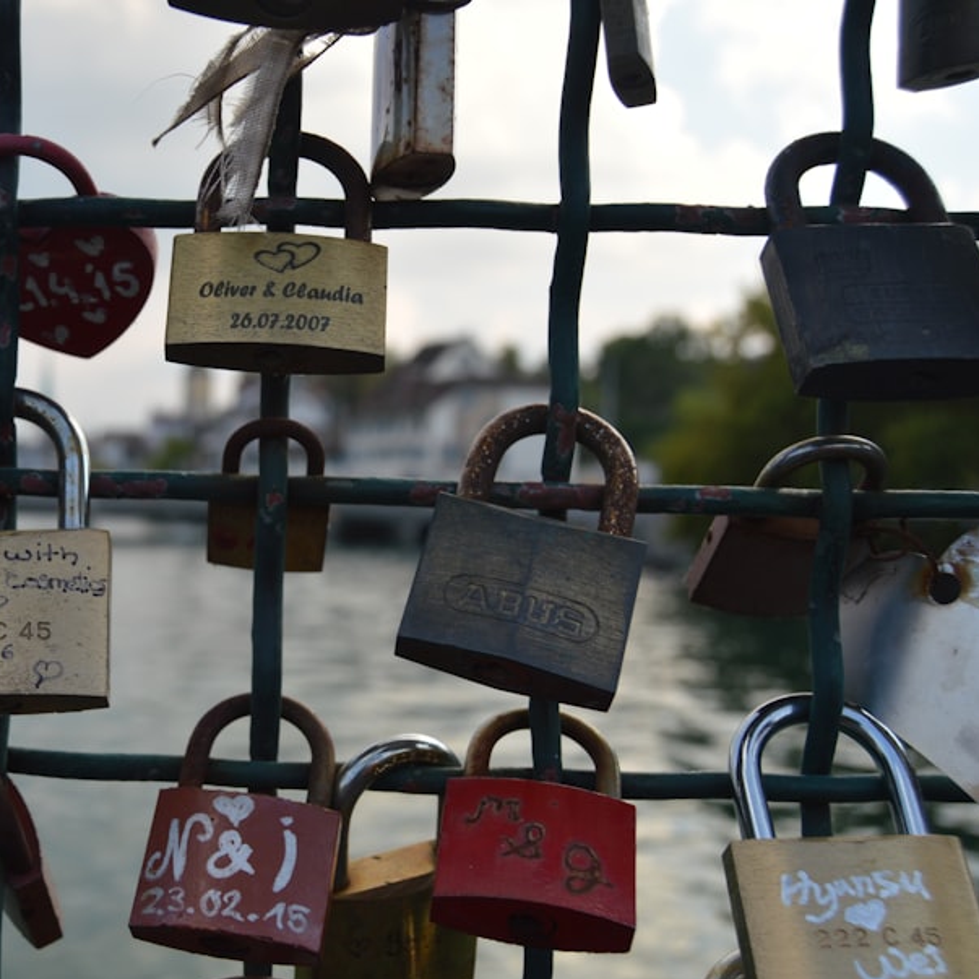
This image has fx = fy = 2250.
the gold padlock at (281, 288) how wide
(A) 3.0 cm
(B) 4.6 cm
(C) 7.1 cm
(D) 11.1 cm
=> B
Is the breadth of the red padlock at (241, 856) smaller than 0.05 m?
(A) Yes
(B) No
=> A
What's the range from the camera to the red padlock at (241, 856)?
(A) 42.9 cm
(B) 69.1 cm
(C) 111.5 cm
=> A
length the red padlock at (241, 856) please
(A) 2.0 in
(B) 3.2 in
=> A
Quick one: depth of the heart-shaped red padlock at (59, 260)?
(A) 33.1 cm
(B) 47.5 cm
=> B
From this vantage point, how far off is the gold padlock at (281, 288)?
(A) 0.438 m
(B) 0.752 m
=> A
